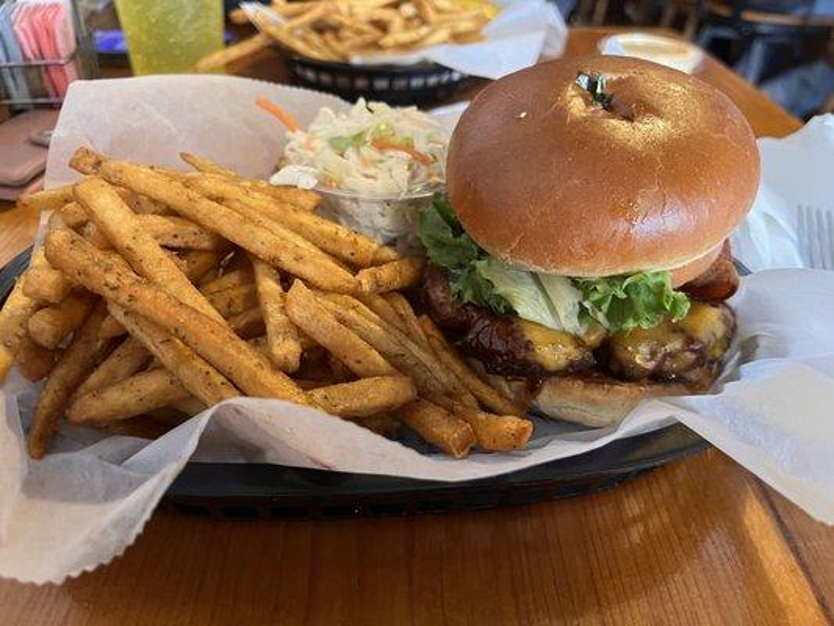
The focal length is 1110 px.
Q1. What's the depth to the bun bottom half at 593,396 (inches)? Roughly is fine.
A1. 17 in

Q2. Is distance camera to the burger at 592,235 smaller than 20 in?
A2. yes

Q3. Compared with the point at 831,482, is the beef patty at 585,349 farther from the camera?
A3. yes

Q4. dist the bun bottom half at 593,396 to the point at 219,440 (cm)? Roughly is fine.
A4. 14 cm

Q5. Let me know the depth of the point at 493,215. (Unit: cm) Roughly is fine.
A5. 43 cm

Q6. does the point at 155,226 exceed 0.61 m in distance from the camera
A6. no

